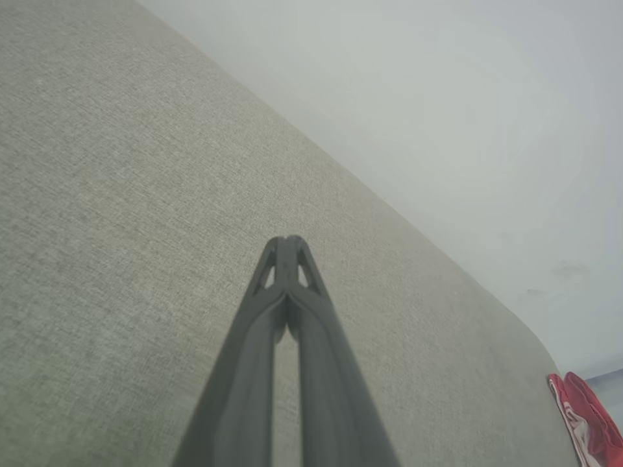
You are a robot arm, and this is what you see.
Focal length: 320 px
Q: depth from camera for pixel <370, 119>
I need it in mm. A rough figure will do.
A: 594mm
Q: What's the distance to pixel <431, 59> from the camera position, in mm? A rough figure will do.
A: 524mm
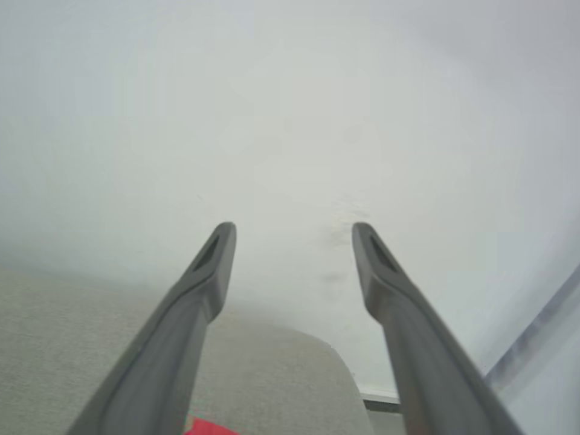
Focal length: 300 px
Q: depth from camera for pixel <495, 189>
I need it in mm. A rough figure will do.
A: 514mm
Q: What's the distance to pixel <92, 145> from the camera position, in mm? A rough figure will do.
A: 446mm
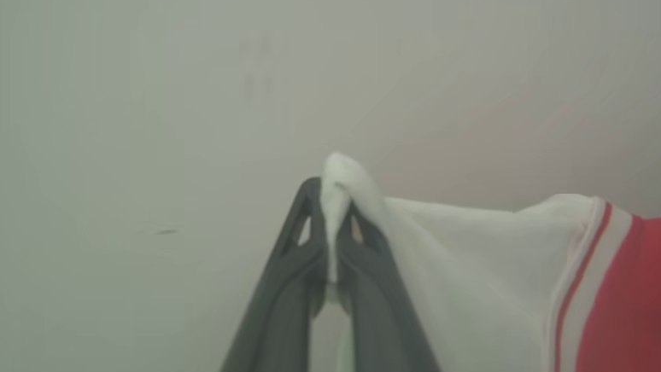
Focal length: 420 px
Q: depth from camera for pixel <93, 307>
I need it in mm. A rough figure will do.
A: 379mm
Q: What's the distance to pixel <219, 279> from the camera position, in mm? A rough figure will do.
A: 382mm
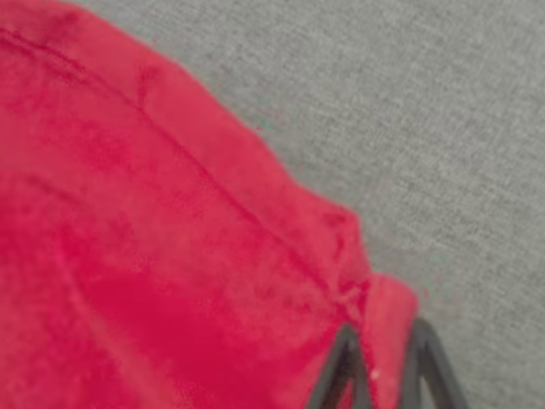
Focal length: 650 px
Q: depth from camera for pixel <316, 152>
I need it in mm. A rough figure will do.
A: 182mm
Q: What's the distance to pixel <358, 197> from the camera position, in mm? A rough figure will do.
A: 175mm
